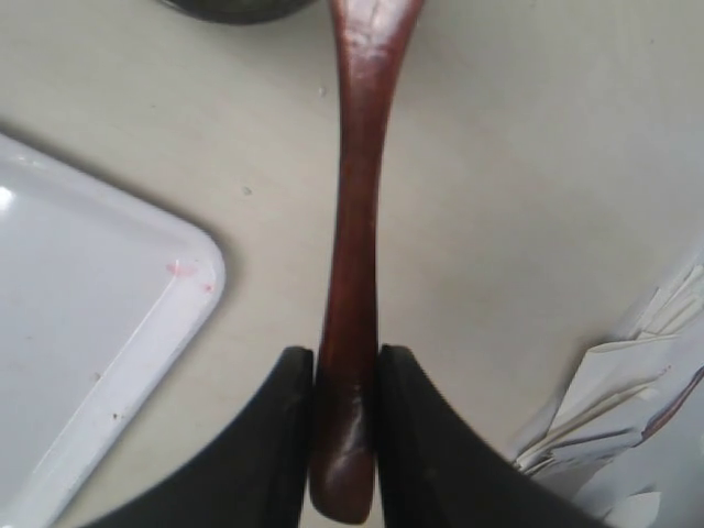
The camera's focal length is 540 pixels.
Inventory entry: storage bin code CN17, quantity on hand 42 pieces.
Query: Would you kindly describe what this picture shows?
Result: A black gripper holds a glossy reddish-brown utensil above a pale surface, with a white tray to the left, part of a dark rounded object at the top, and some papery items at the lower right.
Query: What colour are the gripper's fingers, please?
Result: Black.
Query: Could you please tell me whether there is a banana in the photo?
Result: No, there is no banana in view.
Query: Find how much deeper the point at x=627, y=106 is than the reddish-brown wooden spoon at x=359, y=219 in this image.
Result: 8.1 inches
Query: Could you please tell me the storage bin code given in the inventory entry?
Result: The storage bin code is CN17.
